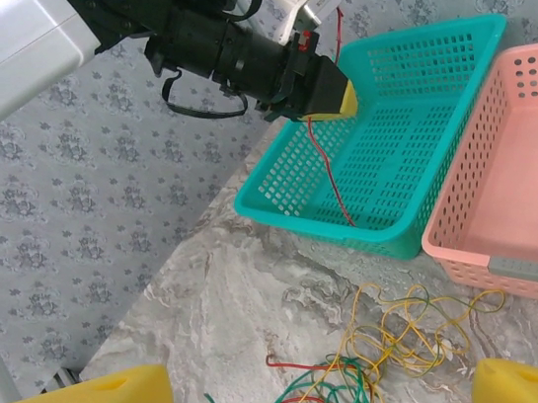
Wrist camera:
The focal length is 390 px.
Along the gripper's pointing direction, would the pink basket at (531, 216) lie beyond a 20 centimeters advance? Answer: Yes
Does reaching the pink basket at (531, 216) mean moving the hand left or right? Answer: Right
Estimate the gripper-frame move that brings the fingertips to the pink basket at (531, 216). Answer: Right: 23.0 centimeters / down: 8.6 centimeters / forward: 30.9 centimeters
